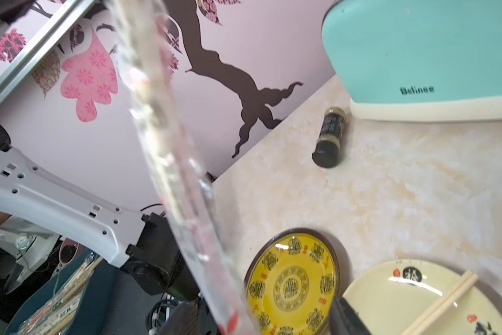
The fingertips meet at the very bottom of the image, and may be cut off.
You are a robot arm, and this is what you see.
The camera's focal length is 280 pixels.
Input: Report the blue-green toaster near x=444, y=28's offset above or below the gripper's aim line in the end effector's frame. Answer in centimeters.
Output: 6.5cm up
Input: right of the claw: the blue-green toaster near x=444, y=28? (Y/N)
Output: Y
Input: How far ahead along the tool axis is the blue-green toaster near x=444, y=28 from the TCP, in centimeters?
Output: approx. 26.4cm
